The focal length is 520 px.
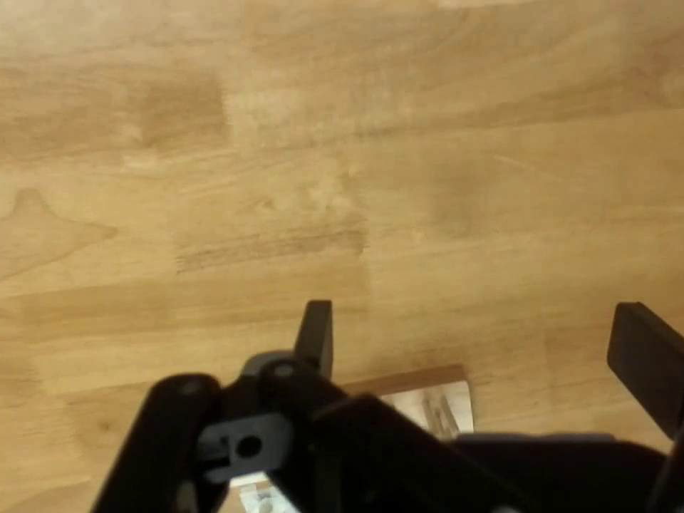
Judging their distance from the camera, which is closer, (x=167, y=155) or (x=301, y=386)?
(x=301, y=386)

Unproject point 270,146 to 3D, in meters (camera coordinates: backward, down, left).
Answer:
(-0.350, -0.073, 0.047)

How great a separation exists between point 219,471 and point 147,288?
0.283 metres

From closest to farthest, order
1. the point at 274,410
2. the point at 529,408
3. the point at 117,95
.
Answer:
the point at 274,410 < the point at 117,95 < the point at 529,408

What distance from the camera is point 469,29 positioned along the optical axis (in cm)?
33.4

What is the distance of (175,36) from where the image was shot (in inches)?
13.06

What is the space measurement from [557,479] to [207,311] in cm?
32.4

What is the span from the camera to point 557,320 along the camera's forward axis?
38.9 cm

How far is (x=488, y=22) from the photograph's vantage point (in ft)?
1.094

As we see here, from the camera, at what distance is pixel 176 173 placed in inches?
13.92

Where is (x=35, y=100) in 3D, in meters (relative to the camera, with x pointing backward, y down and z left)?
(-0.340, -0.098, 0.191)

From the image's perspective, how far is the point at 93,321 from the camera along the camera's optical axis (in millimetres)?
380

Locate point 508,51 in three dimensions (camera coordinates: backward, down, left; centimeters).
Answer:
(-33.8, -13.5, -10.9)

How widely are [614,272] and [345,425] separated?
13.97 inches

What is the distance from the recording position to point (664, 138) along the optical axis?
35.5 cm

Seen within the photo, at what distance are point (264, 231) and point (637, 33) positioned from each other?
0.283m

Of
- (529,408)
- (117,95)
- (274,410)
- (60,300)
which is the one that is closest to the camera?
(274,410)

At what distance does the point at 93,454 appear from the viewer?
40.8 centimetres

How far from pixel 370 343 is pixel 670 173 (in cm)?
24.8

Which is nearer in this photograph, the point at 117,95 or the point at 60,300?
the point at 117,95

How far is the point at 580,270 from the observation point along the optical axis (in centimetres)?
37.9

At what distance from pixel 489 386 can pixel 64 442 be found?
32.4 cm

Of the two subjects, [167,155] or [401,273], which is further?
[401,273]
